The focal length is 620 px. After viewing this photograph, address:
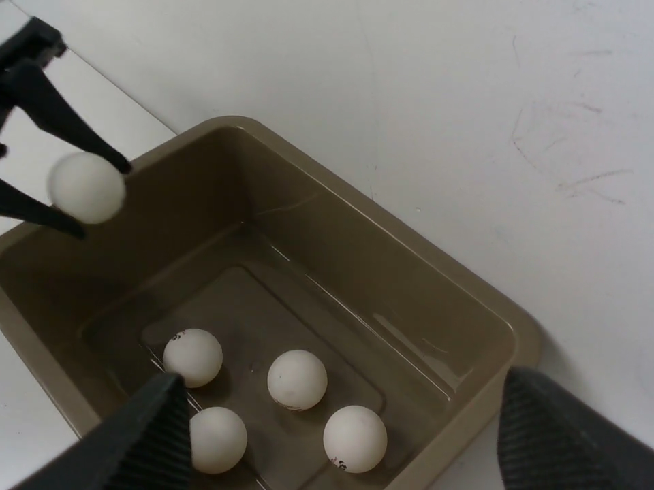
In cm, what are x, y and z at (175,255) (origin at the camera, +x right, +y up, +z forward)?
(-12.4, -0.9, 50.5)

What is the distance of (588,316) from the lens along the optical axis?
336 mm

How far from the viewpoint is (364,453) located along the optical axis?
0.369 m

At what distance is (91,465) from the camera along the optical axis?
82 mm

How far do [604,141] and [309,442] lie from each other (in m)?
0.261

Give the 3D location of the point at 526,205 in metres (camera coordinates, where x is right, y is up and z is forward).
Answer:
(0.103, 0.021, 0.321)

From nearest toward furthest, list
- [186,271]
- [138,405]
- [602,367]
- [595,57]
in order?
1. [138,405]
2. [595,57]
3. [602,367]
4. [186,271]

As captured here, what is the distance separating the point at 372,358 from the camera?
0.448m

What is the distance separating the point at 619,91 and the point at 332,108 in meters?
0.188

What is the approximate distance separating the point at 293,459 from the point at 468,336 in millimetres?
139

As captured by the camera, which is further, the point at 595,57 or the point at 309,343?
the point at 309,343

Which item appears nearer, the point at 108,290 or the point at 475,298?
the point at 475,298

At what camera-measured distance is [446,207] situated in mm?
371

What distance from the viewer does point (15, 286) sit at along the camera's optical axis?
402 millimetres

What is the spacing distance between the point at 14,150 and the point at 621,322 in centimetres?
54.9

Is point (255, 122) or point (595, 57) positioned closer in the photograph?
point (595, 57)

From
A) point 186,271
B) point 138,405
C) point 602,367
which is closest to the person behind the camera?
point 138,405

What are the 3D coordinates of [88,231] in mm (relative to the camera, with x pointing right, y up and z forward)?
(-168, 9, 435)

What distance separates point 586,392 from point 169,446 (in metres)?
0.331

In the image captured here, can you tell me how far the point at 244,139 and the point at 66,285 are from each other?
16.9 centimetres

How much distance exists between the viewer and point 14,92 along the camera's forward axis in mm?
339

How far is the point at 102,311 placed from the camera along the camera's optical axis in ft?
1.569

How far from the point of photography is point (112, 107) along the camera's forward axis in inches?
24.92
